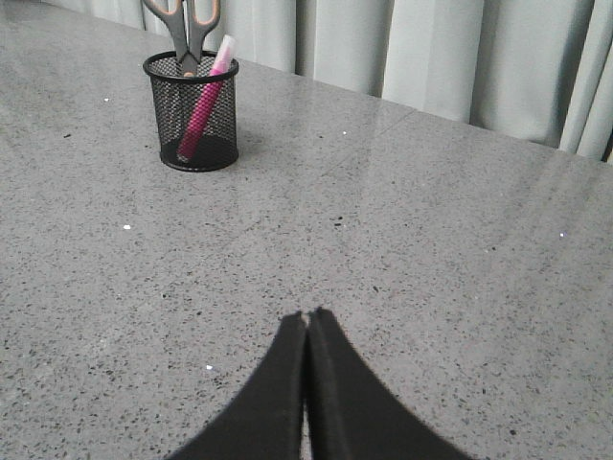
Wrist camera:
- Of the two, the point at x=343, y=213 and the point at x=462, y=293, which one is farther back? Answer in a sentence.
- Between the point at x=343, y=213 and the point at x=462, y=293, the greater distance from the camera belongs to the point at x=343, y=213.
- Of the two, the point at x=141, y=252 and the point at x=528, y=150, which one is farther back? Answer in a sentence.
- Between the point at x=141, y=252 and the point at x=528, y=150, the greater distance from the camera belongs to the point at x=528, y=150.
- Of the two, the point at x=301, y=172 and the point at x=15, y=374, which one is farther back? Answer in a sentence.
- Between the point at x=301, y=172 and the point at x=15, y=374, the greater distance from the camera belongs to the point at x=301, y=172.
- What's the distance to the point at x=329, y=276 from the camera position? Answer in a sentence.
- Seen from the camera, the point at x=329, y=276 lies at a depth of 14.2 inches.
